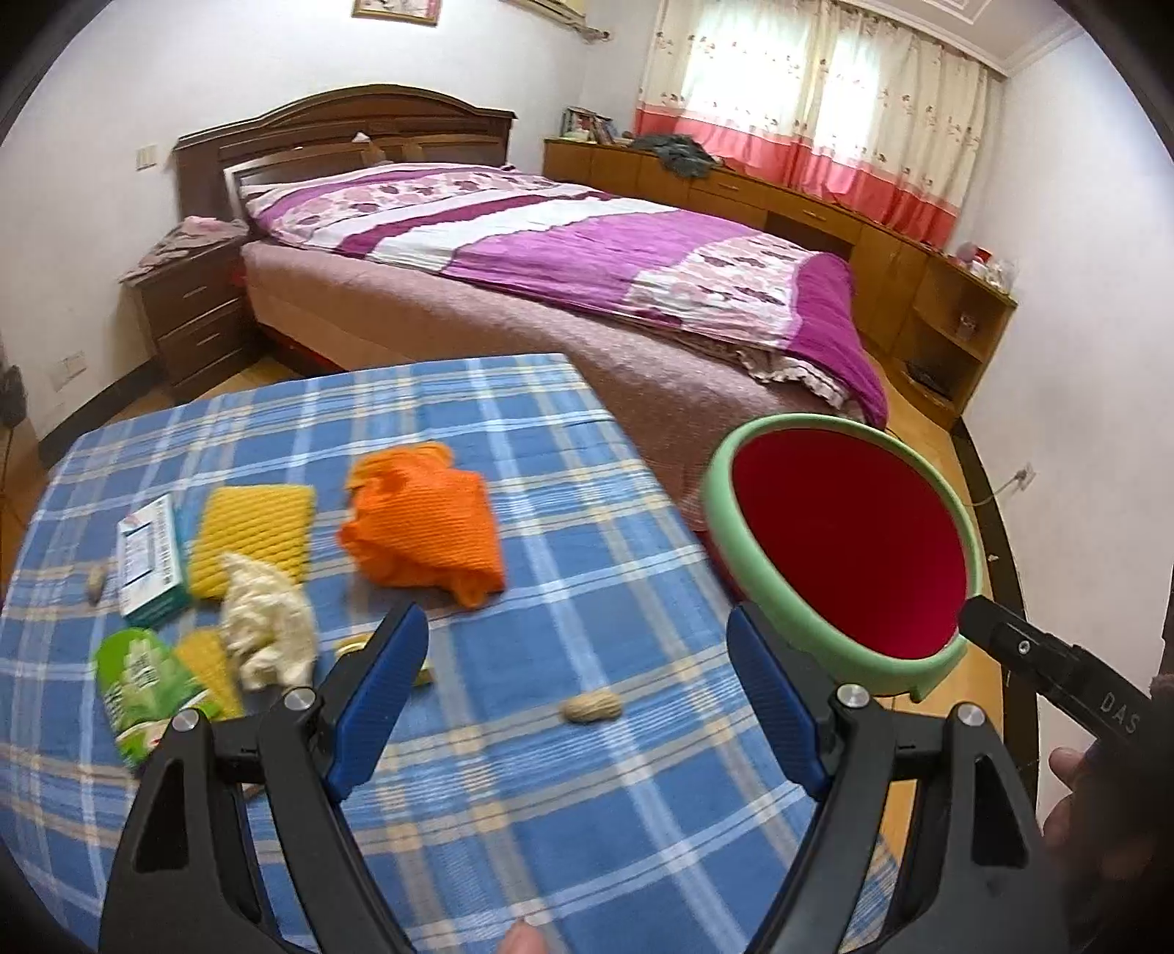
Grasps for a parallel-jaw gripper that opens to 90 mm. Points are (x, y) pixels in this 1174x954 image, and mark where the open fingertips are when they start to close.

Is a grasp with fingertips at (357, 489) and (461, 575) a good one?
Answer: No

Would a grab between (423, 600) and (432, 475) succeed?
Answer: Yes

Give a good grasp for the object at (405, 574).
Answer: [[353, 505], [504, 528]]

